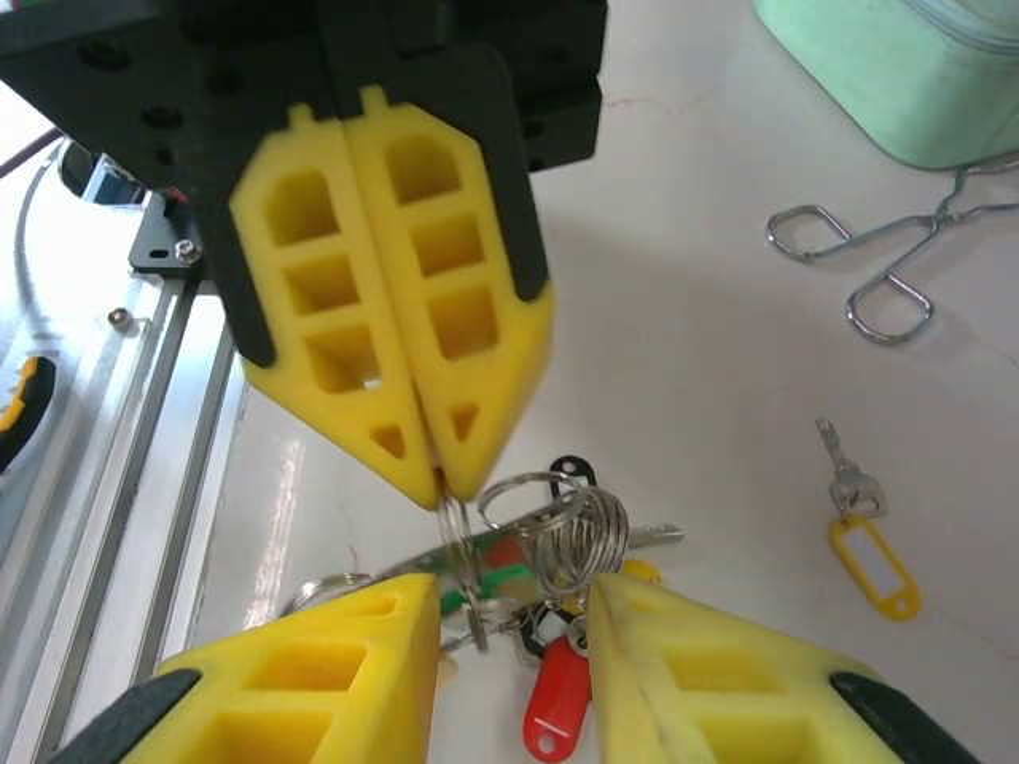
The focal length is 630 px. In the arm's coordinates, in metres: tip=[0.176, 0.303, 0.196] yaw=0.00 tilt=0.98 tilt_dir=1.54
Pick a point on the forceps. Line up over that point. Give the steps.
Forceps: at (889, 274)
Going straight down, the gripper lands at: (491, 684)
Offset right in the image ≈ 0.226 m
Offset up in the image ≈ 0.215 m
Image right, in the arm's axes = (cos(yaw), sin(yaw)) = (cos(0.00), sin(0.00)) = (1.000, 0.000)
Image up, in the arm's axes = (-sin(yaw), cos(yaw)) = (0.000, 1.000)
Move = offset right × image right + offset up × image up = 0.226 × (1.000, 0.000) + 0.215 × (0.000, 1.000) = (0.226, 0.215) m
New position = tip + move = (0.176, 0.303) + (0.226, 0.215) = (0.402, 0.518) m
Length of the move = √(0.226² + 0.215²) = 0.312 m
Lined up to begin with (within 0.02 m)? 0.312 ≥ 0.02, so no
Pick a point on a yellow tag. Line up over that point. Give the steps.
Yellow tag: at (895, 596)
Going straight down, the gripper lands at: (491, 684)
Offset right in the image ≈ 0.177 m
Offset up in the image ≈ 0.036 m
Image right, in the arm's axes = (cos(yaw), sin(yaw)) = (cos(0.00), sin(0.00)) = (1.000, 0.000)
Image up, in the arm's axes = (-sin(yaw), cos(yaw)) = (0.000, 1.000)
Move = offset right × image right + offset up × image up = 0.177 × (1.000, 0.000) + 0.036 × (0.000, 1.000) = (0.177, 0.036) m
New position = tip + move = (0.176, 0.303) + (0.177, 0.036) = (0.353, 0.339) m
Length of the move = √(0.177² + 0.036²) = 0.181 m
Lined up to begin with (within 0.02 m)? 0.181 ≥ 0.02, so no
